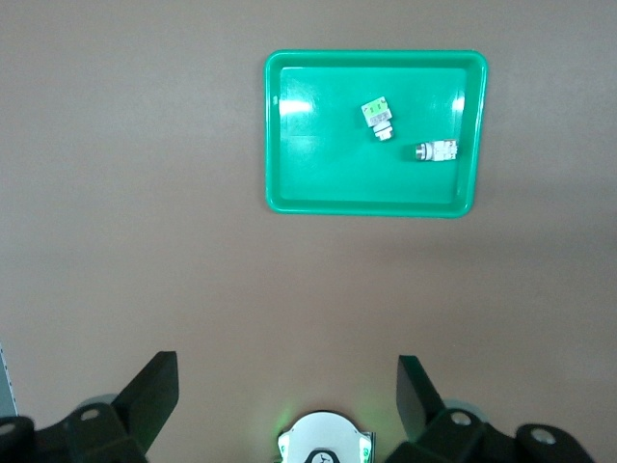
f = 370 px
The spot at pixel [346, 314] has a depth from the camera of 27.1 inches.
The spot at pixel [166, 65] appears at a camera distance of 23.5 inches.
From where the picture was taken, the green tray @ [273, 135] is about 23.8 inches away.
Taking depth into account, the spot at pixel [400, 101] and the green tray @ [273, 135] are 8.3 inches apart.
The spot at pixel [23, 132] lies at a distance from the spot at pixel [346, 314] of about 25.5 inches.
As the crow flies, the spot at pixel [364, 231] to the spot at pixel [595, 305] is 17.0 inches.
The Euclidean distance from the spot at pixel [583, 110] to the spot at pixel [166, 65] measures 26.3 inches.
